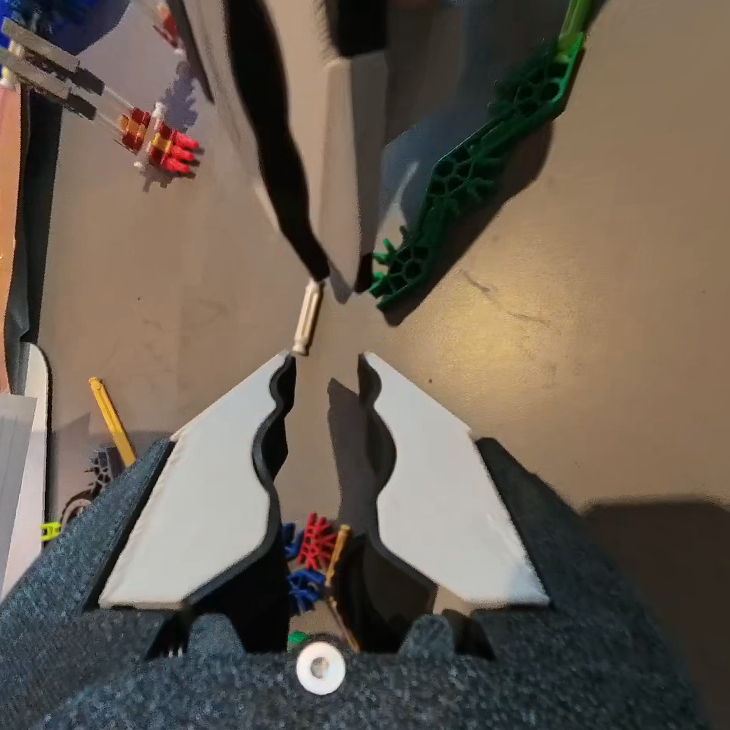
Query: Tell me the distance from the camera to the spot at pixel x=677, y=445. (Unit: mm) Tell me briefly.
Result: About 130 millimetres from the camera.
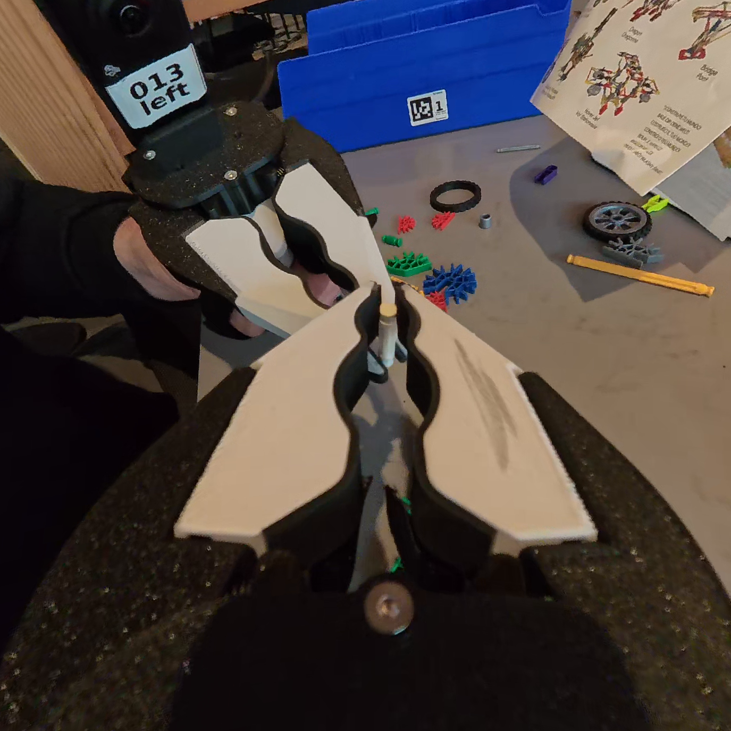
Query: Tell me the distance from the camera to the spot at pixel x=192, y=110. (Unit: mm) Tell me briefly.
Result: About 202 millimetres from the camera.
